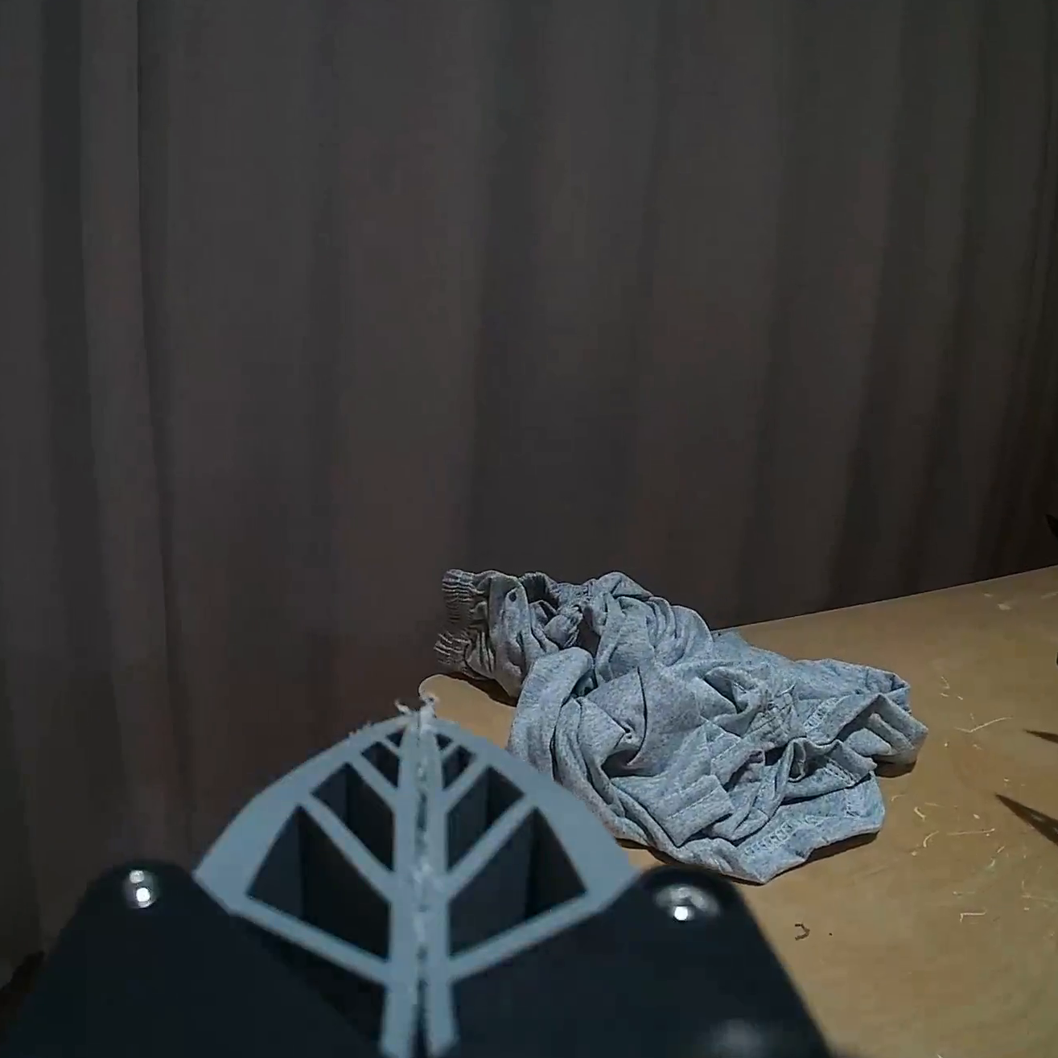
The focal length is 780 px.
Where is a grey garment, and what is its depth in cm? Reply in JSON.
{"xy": [730, 757], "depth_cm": 31.9}
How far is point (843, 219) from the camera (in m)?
1.08
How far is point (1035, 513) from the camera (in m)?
1.41
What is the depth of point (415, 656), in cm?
105.5
